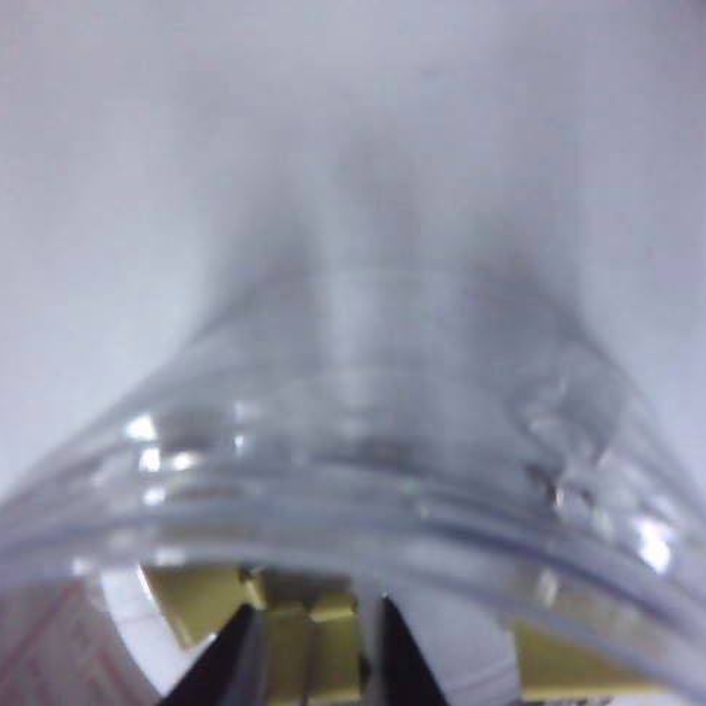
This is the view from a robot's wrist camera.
lateral offset of the yellow clip @ column 309, row 647 from the gripper fingers?
left by 0.4 cm

Where along the depth axis is the yellow clip @ column 309, row 647, counting from the camera?
around 11.2 cm

